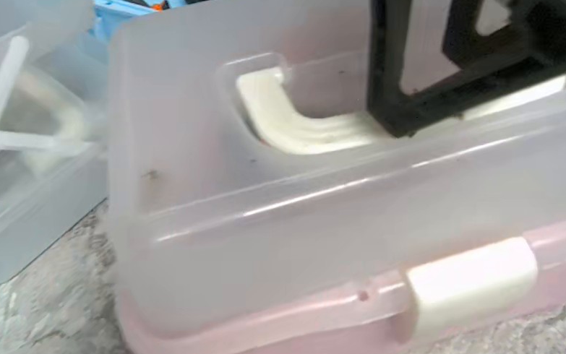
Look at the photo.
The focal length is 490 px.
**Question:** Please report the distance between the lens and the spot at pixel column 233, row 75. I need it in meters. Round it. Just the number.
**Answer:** 0.21

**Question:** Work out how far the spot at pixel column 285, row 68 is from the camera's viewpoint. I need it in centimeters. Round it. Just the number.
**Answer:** 21

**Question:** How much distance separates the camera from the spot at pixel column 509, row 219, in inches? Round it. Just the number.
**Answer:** 8

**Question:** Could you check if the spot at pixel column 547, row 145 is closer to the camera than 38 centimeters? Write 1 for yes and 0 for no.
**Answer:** 1

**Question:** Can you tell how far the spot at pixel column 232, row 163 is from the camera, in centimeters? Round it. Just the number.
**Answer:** 17

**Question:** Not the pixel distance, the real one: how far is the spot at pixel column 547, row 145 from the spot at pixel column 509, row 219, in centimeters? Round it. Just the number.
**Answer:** 3

